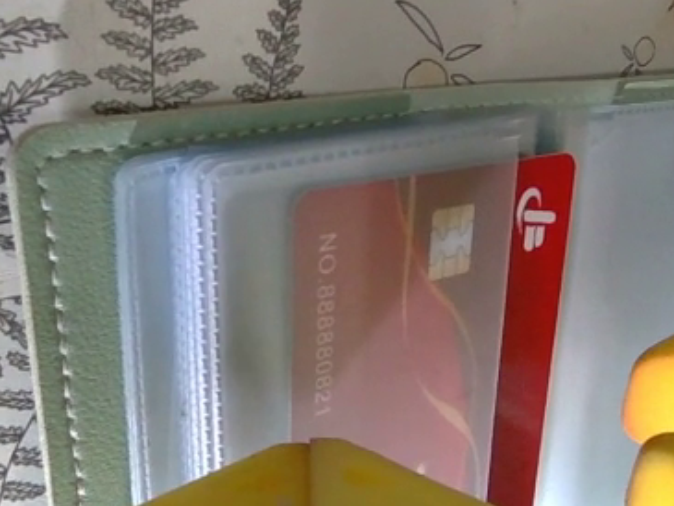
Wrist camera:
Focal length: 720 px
Point (396, 157) — depth? Reply in plain English. Answer: Seen from the camera, point (396, 157) lies at a depth of 10 cm.
Point (383, 409) — depth? Reply in plain English. Answer: Seen from the camera, point (383, 409) lies at a depth of 11 cm.
Point (144, 370) — depth? Reply in plain English. Answer: Seen from the camera, point (144, 370) lies at a depth of 10 cm.
Point (364, 104) — depth? Reply in plain English. Answer: Seen from the camera, point (364, 104) lies at a depth of 11 cm.
Point (527, 67) — depth? Reply in plain English. Answer: Seen from the camera, point (527, 67) lies at a depth of 12 cm.
